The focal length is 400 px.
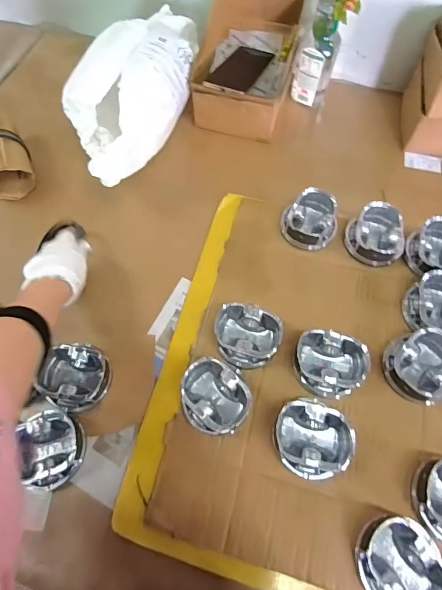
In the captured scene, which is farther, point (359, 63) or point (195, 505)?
point (359, 63)

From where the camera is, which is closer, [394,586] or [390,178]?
[394,586]

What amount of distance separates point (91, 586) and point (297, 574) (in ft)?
0.72

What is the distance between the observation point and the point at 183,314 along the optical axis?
1.898 feet

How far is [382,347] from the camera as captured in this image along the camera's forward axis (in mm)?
550

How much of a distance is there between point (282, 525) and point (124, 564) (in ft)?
0.58

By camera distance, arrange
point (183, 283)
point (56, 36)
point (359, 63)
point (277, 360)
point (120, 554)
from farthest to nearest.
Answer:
point (56, 36)
point (359, 63)
point (183, 283)
point (277, 360)
point (120, 554)

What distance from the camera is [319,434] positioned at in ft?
1.67

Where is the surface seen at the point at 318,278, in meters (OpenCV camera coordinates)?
(0.146, -0.030, 0.598)

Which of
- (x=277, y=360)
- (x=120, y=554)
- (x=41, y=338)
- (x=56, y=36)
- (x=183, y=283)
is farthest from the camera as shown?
(x=56, y=36)

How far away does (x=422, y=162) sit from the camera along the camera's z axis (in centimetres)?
67.7

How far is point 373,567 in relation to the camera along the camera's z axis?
434 mm

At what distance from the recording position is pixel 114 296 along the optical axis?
60.1cm

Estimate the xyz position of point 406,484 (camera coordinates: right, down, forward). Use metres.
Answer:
(0.216, 0.216, 0.499)

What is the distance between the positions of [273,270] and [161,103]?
30.8 cm

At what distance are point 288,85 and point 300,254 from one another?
13.92 inches

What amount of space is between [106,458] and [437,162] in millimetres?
687

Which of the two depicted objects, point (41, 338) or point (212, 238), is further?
point (212, 238)

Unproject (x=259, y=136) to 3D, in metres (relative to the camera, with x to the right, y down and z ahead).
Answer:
(0.070, -0.291, 0.690)

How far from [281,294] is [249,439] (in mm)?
199

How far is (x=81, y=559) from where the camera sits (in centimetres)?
46.9

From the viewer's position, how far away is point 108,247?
0.63 meters

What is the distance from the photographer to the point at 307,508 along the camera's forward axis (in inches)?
19.12
